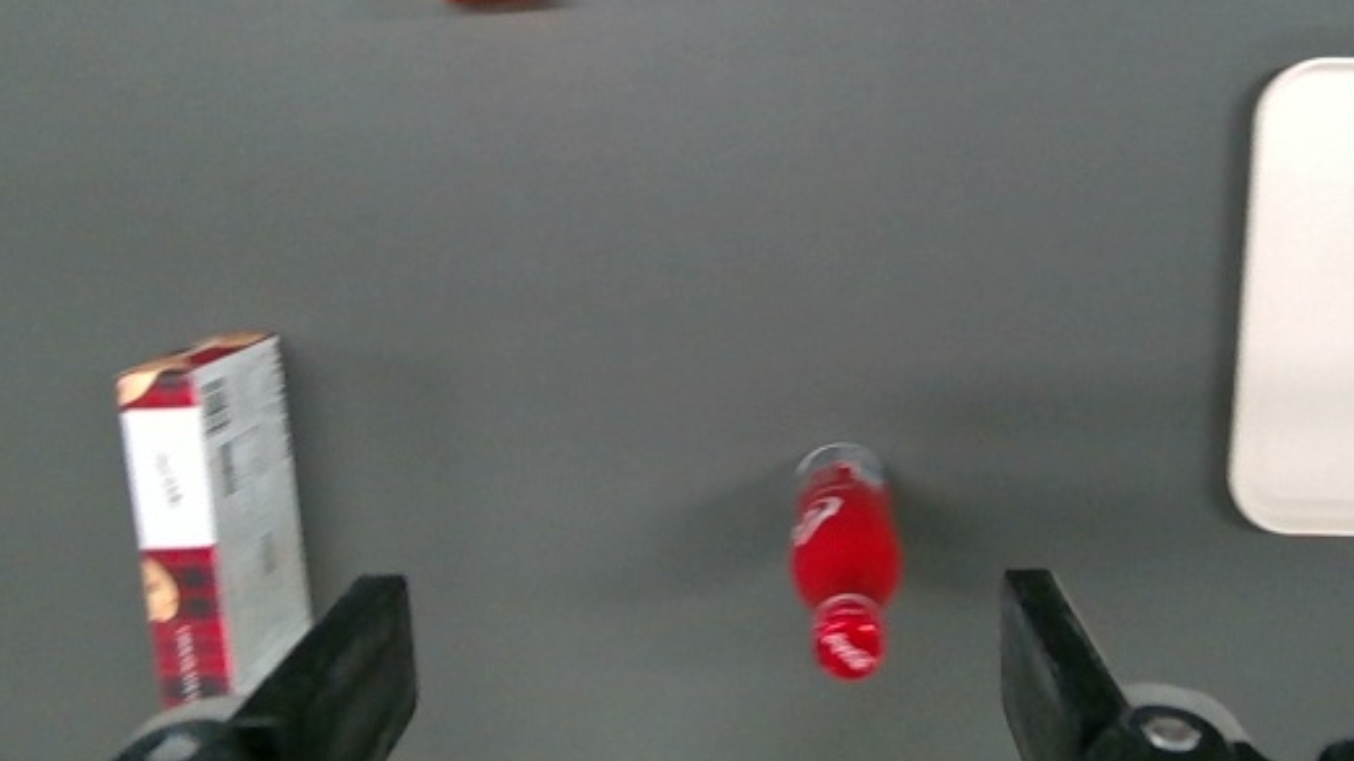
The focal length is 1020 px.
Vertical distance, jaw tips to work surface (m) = 0.409
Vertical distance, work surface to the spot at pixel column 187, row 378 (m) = 0.077
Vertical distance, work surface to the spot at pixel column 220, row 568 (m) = 0.074
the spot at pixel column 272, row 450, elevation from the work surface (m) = 0.016
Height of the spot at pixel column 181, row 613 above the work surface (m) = 0.077
